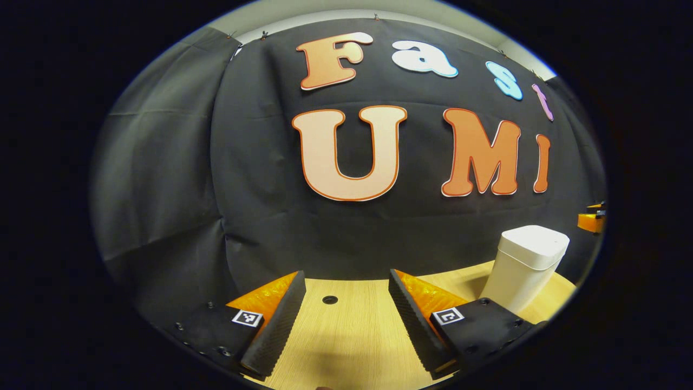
<question>Need depth of the surface at column 469, row 202 from the camera. Report lengths in centimeters. Return JSON.</question>
<answer>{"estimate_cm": 49.6}</answer>
<question>So how far away from us is the surface at column 210, row 276 in this picture? Report lengths in centimeters. Return JSON.</question>
<answer>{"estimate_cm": 35.7}</answer>
<question>What's the z-distance of the surface at column 457, row 164 from the camera? Report lengths in centimeters. Return JSON.</question>
<answer>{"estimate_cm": 46.0}</answer>
<question>Estimate how far from the lens the surface at column 275, row 89 is. Report lengths in centimeters. Return JSON.</question>
<answer>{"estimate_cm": 45.5}</answer>
<question>Depth reading at the surface at column 443, row 129? Report lengths in centimeters. Return JSON.</question>
<answer>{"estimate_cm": 43.4}</answer>
<question>how far away is the surface at column 411, row 100 from the camera in this shot
Report lengths in centimeters. Return JSON.</question>
<answer>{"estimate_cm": 42.2}</answer>
<question>What's the distance from my viewpoint to the surface at column 421, row 201? Report lengths in centimeters. Return JSON.</question>
<answer>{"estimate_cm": 51.7}</answer>
